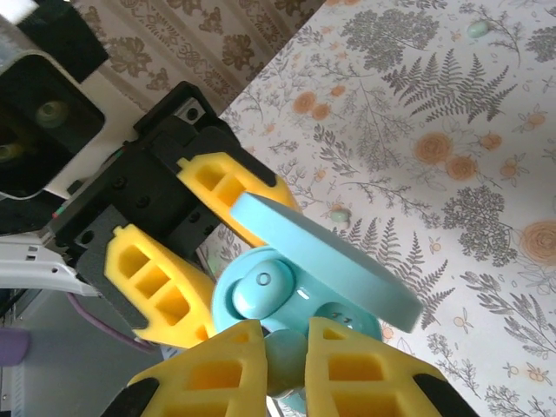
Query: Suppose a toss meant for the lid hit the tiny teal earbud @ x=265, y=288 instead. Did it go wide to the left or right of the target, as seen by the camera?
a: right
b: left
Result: b
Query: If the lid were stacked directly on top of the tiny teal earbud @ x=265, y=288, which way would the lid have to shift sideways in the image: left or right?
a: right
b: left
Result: b
